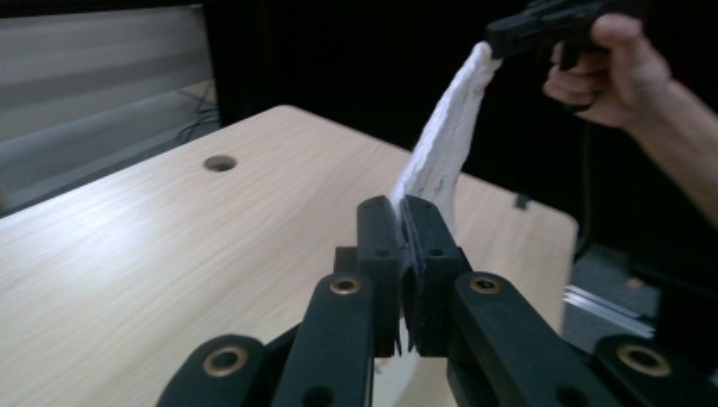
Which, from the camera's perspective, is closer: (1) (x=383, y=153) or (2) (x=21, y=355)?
(2) (x=21, y=355)

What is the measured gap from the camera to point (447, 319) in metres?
0.08

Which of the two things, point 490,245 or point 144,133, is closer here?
point 490,245

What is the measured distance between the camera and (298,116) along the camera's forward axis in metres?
0.74

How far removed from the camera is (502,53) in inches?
11.10

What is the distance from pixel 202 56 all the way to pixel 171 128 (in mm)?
386

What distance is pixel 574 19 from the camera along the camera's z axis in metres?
0.28

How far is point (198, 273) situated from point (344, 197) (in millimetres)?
227

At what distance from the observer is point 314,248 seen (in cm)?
45.5

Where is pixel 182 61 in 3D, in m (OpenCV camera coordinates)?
(-0.828, -0.662, 1.706)

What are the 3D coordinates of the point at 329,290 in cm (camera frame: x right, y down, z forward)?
(-0.6, 1.7, 7.0)

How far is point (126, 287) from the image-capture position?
37.6 cm

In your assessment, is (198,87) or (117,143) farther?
(198,87)

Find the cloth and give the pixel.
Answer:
(444, 144)

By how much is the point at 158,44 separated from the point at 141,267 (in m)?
1.52

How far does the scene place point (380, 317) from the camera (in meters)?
0.08

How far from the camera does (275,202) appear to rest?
515mm

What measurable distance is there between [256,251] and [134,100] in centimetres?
151.9
